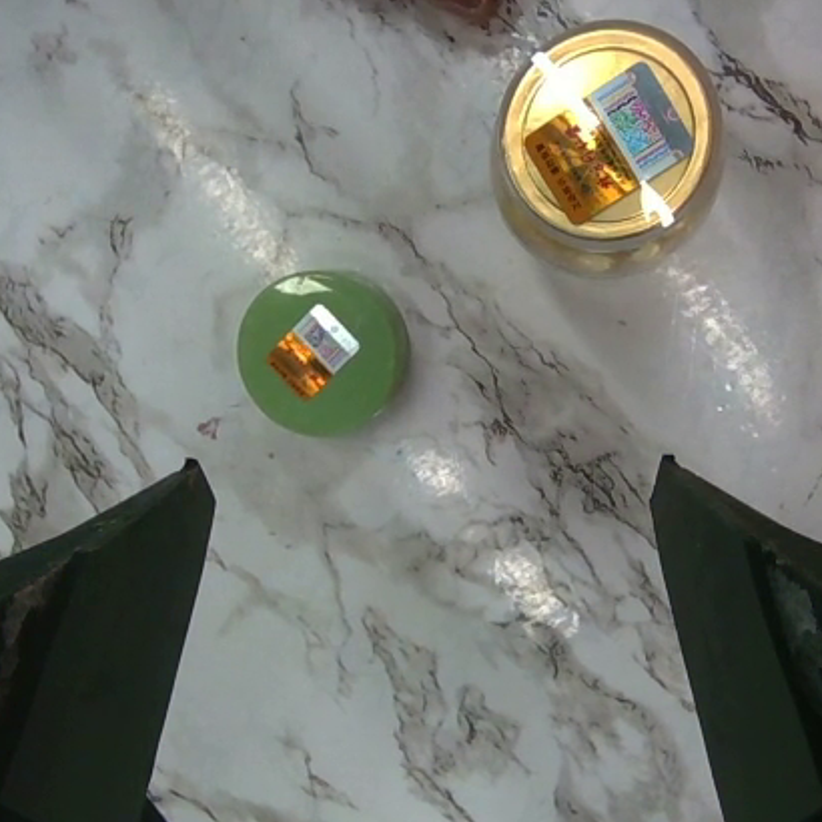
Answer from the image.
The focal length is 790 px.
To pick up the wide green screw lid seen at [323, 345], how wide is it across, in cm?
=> Around 5.1 centimetres, I'd say.
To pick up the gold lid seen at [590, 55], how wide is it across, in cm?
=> Around 3.8 centimetres, I'd say.
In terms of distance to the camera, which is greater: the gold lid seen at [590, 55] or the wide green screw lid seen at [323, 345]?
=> The wide green screw lid is further.
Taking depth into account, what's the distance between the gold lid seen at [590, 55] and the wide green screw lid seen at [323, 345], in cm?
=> About 12.3 centimetres, straight-line.
